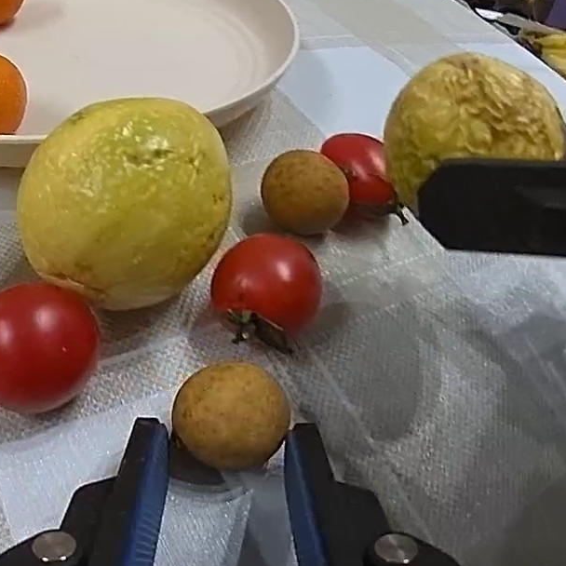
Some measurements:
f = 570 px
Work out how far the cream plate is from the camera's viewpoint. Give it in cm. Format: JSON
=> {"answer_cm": 29.4}
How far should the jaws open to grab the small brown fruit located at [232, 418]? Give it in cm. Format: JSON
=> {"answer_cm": 2.7}
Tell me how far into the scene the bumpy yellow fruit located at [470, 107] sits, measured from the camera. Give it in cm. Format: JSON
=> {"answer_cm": 10.7}
